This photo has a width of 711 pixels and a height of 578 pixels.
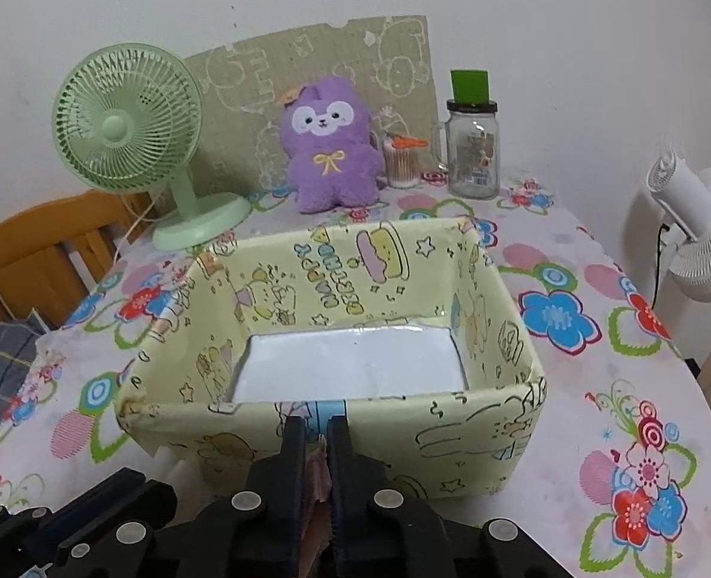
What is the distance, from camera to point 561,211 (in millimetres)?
460

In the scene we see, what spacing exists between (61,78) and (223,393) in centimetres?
72.5

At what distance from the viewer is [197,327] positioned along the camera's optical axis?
8.71 inches

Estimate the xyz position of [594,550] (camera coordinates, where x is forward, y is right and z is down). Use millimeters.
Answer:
(136, 144, 139)

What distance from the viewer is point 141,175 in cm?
40.9

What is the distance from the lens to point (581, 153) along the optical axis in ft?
1.91

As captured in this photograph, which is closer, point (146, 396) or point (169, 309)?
point (146, 396)

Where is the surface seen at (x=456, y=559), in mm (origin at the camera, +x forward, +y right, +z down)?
(58, 23, 54)

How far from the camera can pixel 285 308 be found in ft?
0.92

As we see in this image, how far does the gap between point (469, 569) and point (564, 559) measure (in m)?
0.15

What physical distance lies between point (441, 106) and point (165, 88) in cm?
42.5

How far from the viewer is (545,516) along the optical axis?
0.532 feet

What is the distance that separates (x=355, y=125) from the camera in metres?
0.50

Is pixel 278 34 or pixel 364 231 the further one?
pixel 278 34

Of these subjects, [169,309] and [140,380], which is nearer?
[140,380]

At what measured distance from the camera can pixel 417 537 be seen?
0.06m

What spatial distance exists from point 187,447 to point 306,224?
0.39 metres

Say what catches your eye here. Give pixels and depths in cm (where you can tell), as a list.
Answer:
- pink packet (313, 485)
- flower-print counter (615, 404): 21.2 cm
